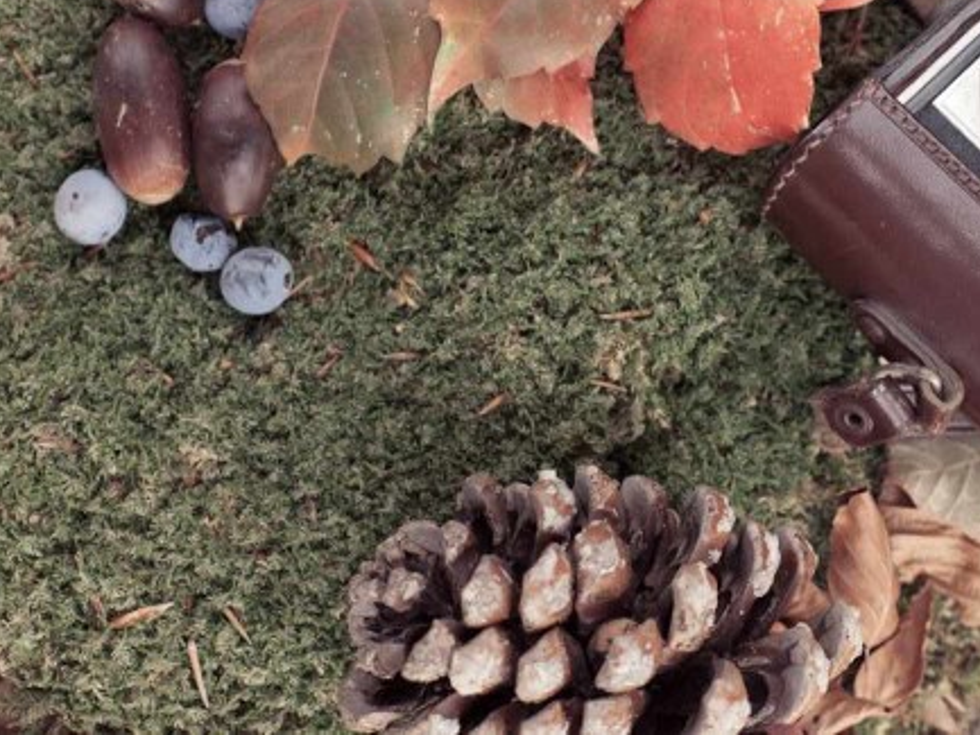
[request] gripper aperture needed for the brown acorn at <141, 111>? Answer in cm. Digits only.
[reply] 2.0
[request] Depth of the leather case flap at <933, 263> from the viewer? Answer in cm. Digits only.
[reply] 49.8
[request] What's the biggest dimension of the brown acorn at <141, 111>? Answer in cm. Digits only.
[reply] 4.1
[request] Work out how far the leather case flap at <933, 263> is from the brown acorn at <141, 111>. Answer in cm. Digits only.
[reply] 17.2
